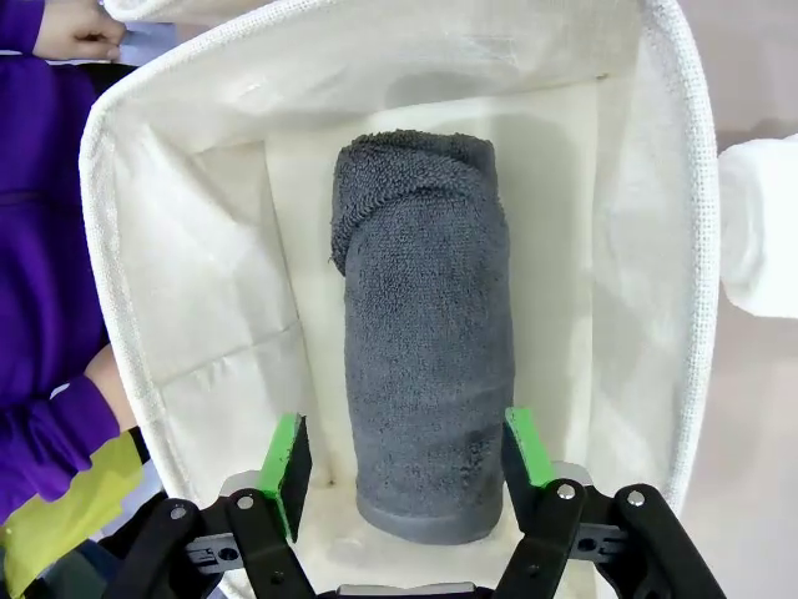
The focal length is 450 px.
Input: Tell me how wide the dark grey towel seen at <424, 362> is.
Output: Approx. 74 millimetres.
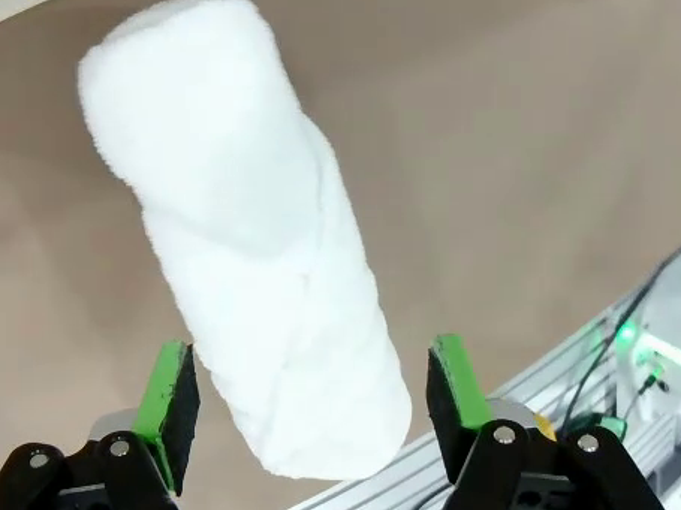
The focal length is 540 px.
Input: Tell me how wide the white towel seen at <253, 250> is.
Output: Approx. 80 millimetres.
